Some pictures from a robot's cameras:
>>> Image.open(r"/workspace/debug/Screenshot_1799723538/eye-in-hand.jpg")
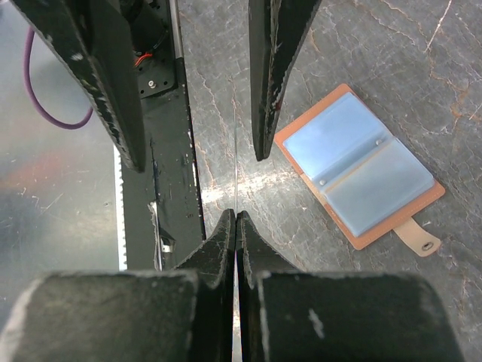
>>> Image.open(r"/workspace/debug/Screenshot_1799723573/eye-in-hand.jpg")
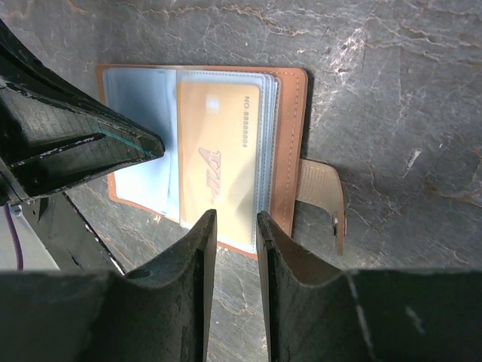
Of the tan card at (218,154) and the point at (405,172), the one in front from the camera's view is the point at (405,172).
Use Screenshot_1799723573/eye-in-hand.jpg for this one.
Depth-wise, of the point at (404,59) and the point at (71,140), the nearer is the point at (404,59).
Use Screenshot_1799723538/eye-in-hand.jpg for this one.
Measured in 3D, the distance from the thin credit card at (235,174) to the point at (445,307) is 0.253 m.
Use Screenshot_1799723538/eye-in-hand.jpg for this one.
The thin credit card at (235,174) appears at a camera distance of 0.369 m.
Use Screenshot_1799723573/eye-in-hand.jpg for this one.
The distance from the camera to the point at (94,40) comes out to 0.215 m.
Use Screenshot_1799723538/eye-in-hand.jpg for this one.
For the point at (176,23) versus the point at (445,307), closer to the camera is the point at (445,307).
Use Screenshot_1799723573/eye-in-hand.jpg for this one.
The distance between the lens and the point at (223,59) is 0.155 m.
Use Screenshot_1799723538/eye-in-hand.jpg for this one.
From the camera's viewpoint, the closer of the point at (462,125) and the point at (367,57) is the point at (462,125).
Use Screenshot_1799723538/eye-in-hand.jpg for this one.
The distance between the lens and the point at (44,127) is 0.504 m.
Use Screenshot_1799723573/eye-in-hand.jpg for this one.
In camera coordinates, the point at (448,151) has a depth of 0.109 m.
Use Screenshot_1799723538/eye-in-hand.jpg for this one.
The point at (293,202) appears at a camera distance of 0.338 m.
